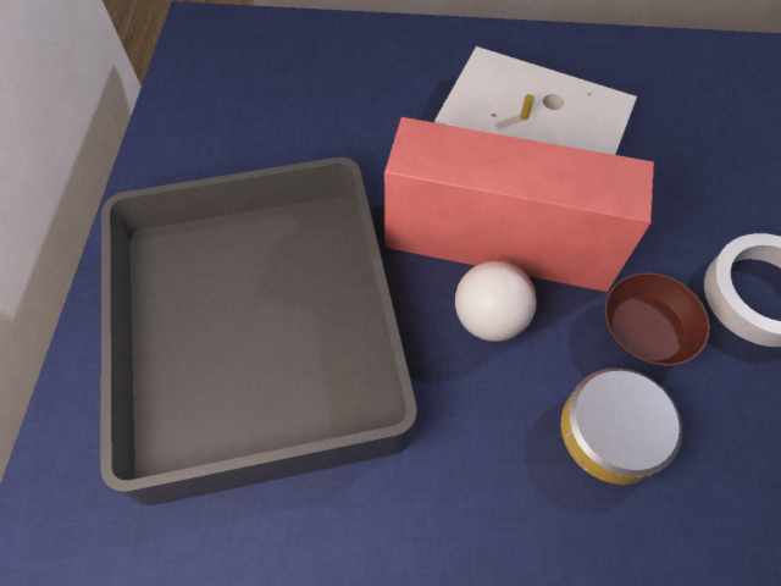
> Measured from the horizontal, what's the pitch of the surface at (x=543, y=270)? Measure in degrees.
90°
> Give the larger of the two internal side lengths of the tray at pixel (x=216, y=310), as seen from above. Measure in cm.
24.5 centimeters
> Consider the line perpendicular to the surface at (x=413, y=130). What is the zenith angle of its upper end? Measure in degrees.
0°
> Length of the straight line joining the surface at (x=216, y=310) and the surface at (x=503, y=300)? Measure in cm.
24.6 centimeters
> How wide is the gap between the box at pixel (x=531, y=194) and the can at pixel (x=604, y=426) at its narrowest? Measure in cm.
8.5 centimeters
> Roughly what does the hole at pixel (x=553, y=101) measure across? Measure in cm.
2.1 centimeters
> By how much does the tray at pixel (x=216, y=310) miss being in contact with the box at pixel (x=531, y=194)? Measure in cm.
1.2 centimeters
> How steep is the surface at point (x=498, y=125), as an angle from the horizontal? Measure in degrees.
0°
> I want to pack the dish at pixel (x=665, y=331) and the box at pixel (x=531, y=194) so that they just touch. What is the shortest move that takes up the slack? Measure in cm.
0.4 centimeters
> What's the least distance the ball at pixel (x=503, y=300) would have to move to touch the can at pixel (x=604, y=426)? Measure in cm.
6.0 centimeters
